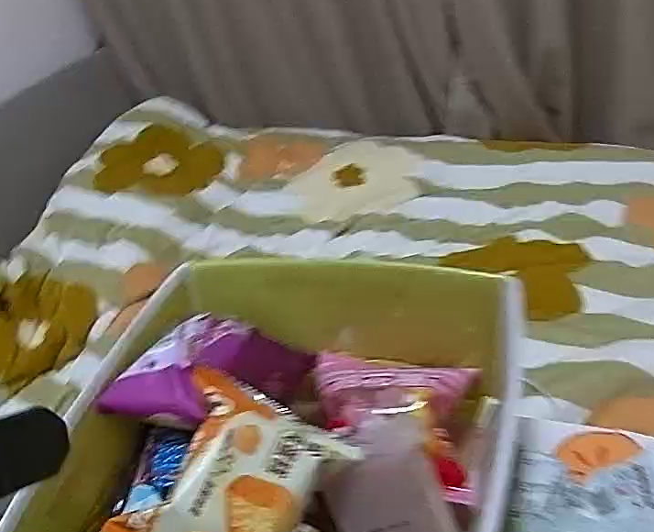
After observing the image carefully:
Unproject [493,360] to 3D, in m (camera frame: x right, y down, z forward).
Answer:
(0.120, 0.066, 0.390)

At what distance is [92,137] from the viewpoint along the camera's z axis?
151.7 cm

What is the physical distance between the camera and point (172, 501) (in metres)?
0.27

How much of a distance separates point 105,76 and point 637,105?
4.904 ft

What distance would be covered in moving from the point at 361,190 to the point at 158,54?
90.8cm

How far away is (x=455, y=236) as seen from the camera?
3.404 ft

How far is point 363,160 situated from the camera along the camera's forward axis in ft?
4.21

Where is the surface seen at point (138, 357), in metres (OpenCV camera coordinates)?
(-0.136, 0.061, 0.387)

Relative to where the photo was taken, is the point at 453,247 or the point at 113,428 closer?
the point at 113,428

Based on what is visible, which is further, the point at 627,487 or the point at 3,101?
the point at 3,101

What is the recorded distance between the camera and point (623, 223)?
37.81 inches

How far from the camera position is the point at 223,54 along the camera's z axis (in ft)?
5.28

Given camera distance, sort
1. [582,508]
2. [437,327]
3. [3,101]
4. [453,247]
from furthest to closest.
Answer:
1. [3,101]
2. [453,247]
3. [437,327]
4. [582,508]

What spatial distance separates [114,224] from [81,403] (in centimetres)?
92.0

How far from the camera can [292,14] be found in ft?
4.88

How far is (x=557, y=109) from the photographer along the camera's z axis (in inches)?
52.49

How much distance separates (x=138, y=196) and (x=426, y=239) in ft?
2.16

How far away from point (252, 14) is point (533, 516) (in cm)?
154.2

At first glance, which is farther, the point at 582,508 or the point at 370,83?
the point at 370,83

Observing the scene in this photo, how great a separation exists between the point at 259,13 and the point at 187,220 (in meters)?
0.70

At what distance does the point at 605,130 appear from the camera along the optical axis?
52.16 inches

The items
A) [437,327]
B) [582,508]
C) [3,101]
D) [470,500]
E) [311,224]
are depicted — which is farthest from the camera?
[3,101]

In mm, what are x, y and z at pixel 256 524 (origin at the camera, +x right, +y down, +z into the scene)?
(-38, 131, 266)
